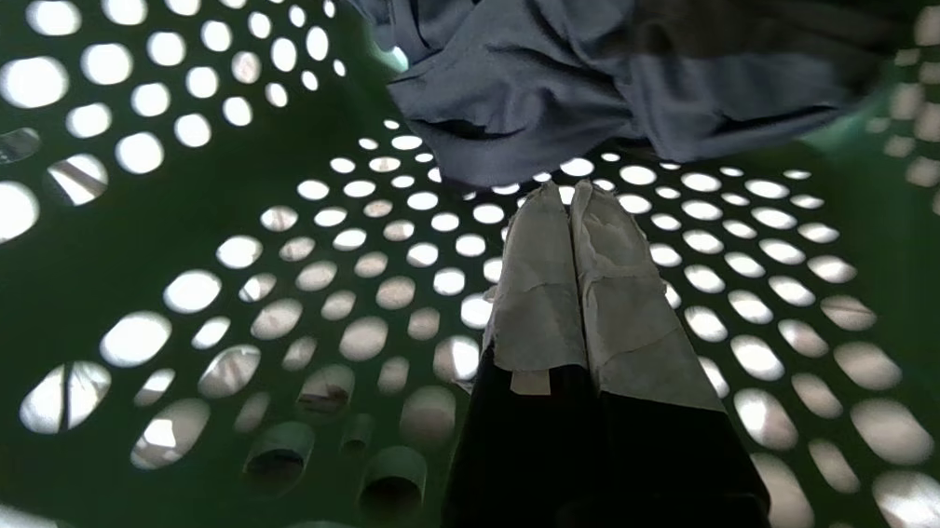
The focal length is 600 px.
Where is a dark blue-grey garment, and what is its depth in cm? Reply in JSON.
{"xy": [600, 16], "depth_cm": 26.6}
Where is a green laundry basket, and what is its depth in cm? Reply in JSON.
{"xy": [211, 267], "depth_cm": 25.8}
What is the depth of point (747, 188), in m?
0.313
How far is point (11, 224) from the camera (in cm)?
20.7
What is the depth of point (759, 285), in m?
0.253
